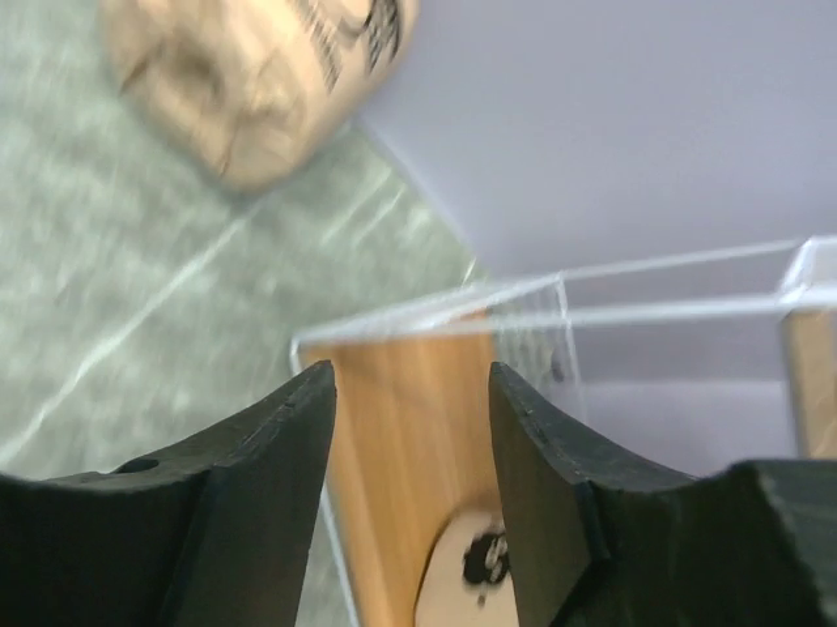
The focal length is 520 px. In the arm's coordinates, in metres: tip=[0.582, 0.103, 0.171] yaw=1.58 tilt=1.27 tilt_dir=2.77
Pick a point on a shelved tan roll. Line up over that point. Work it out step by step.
Shelved tan roll: pixel (251, 81)
Spot straight below the gripper: (179, 390)
Gap right in the image ≈ -0.026 m (as if seen from straight overhead; perspective puts the point's pixel right of the landing spot)
Gap up in the image ≈ 0.109 m
Image right, in the arm's axes = (cos(yaw), sin(yaw)) = (cos(1.58), sin(1.58)) = (-0.009, 1.000)
Image up, in the arm's axes = (-sin(yaw), cos(yaw)) = (-1.000, -0.009)
Move = gap right * image right + gap up * image up = -0.026 * (-0.009, 1.000) + 0.109 * (-1.000, -0.009) = (-0.109, -0.027) m
Goal = tip + move = (0.582, 0.103) + (-0.109, -0.027) = (0.473, 0.076) m
Distance to move = sqrt((-0.109)^2 + (-0.027)^2) = 0.112 m
Already lined up (within 0.02 m)? 0.112 >= 0.02, so no
